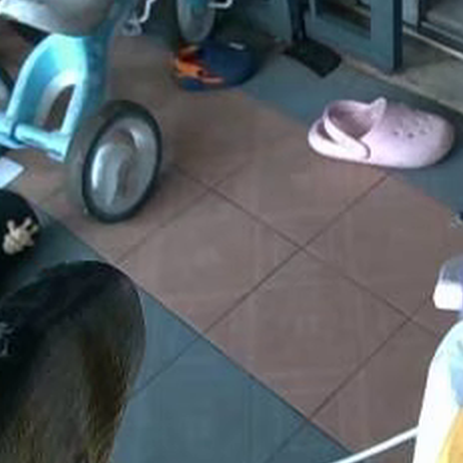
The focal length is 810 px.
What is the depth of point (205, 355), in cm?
102.0
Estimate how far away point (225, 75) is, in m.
1.291
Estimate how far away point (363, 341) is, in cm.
101.2
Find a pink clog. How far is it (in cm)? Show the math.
Position in the image: (383, 131)
Edges: (315, 122), (454, 143)
Size in pixels = √((454 − 315)² + (143 − 122)²) = 141 px
True size ≈ 20.4 cm
Distance from the camera = focal length × true size / size in pixels = 810 × 20.4 / 141 = 117.2 cm
